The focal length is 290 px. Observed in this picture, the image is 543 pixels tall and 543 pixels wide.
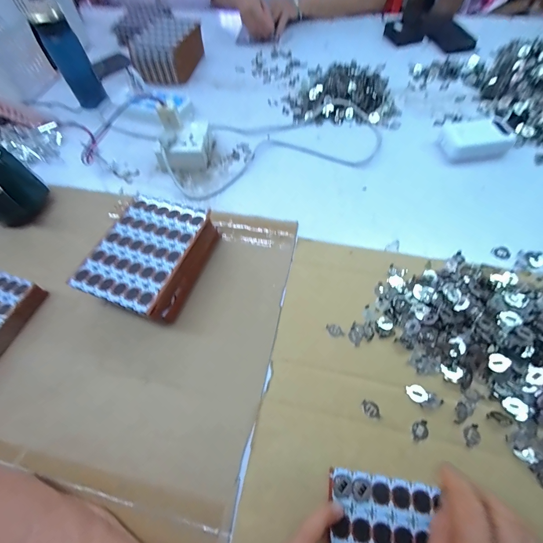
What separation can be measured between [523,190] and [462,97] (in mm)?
266

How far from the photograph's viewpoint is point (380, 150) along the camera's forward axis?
20.56 inches

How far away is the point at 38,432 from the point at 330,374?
1.068 feet

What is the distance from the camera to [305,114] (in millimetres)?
581

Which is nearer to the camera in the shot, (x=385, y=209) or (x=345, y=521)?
(x=345, y=521)

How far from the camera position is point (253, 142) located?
55.6cm

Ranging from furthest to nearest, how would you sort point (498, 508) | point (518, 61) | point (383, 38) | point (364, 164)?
point (383, 38) > point (518, 61) > point (364, 164) > point (498, 508)

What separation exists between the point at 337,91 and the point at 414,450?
2.084 ft

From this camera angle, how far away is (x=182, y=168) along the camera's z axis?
52.8cm

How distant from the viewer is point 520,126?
0.534 meters

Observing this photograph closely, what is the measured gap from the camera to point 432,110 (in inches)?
22.92

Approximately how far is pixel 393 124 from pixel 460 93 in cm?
18.1

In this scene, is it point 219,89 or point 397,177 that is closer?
point 397,177

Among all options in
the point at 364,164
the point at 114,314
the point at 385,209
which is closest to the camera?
the point at 114,314

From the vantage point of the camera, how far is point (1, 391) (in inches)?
13.24

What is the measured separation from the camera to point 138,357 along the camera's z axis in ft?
1.155

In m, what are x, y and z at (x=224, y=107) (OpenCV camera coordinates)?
(-0.104, -0.359, 0.634)

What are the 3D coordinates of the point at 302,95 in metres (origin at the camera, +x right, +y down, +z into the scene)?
(0.067, -0.383, 0.630)

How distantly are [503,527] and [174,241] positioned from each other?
0.393 meters

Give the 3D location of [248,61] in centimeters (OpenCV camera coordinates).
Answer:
(-5.7, -52.4, 72.0)

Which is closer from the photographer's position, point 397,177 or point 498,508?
point 498,508

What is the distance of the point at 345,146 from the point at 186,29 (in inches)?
20.57

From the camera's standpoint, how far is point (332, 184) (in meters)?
0.493
